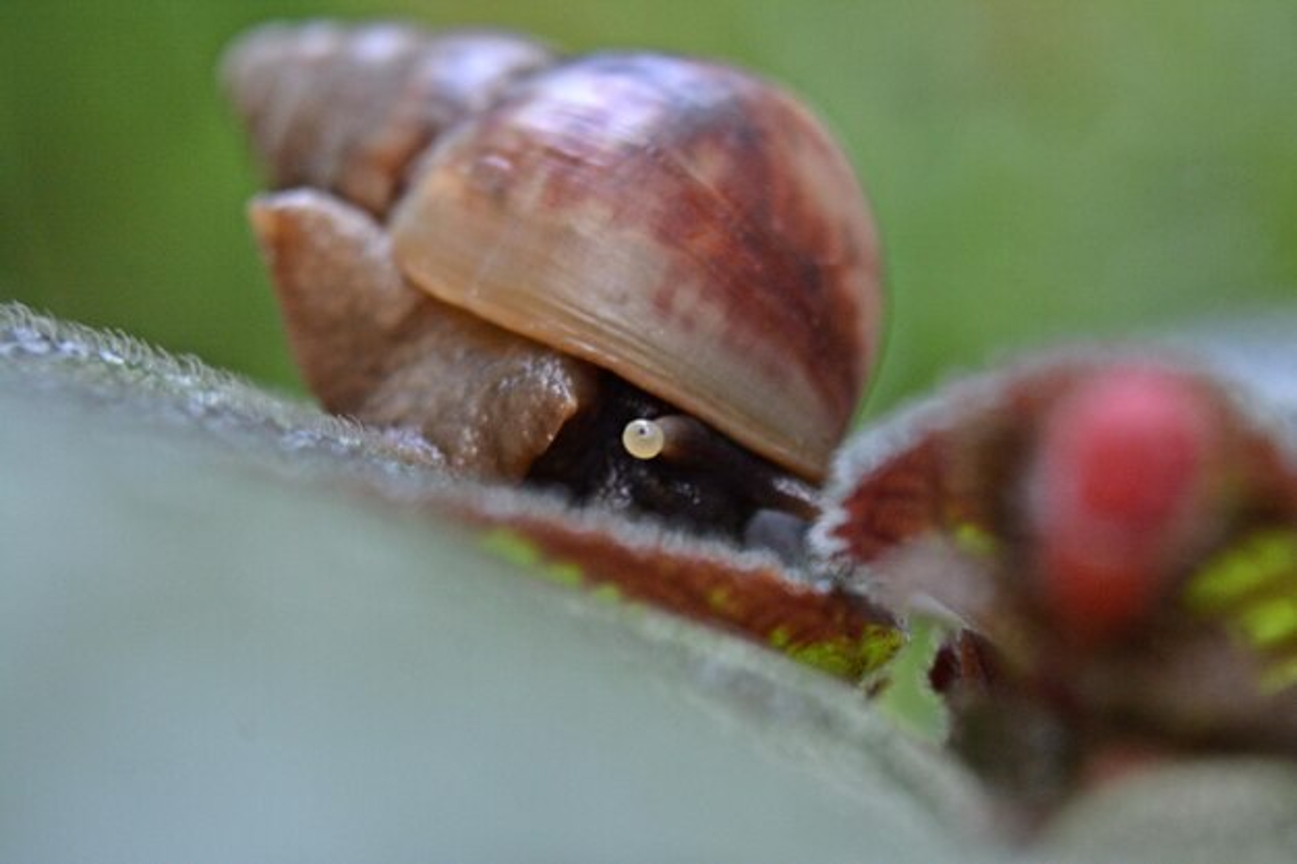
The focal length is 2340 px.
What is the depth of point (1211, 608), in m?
0.061
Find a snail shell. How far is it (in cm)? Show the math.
Location: (593, 210)
Opposite edges: (233, 48), (873, 340)
Apparent size = √((873 - 233)² + (340 - 48)²) = 703 px
Real size ≈ 3.0 cm
Depth = focal length × real size / apparent size = 2340 × 3.0 / 703 = 10.0 cm
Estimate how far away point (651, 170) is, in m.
0.098
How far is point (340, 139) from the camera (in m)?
0.118
